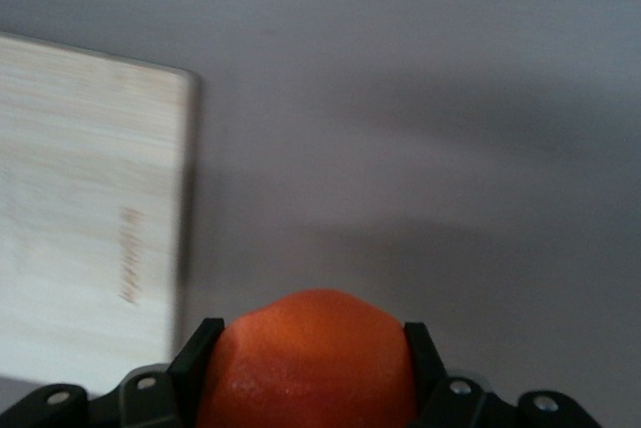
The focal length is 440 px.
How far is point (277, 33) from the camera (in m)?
0.231
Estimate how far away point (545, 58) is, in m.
0.231
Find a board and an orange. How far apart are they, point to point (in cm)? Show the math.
Board: at (82, 132), depth: about 24.3 cm
Orange: at (309, 377), depth: about 12.3 cm
Difference in the image plane: about 16.0 cm
Depth difference = 24.3 - 12.3 = 12.0 cm
Straight-line distance = sqrt(difference in the image plane^2 + depth difference^2) = sqrt(16.0^2 + 12.0^2) = 20.0 cm
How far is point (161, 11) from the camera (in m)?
0.229
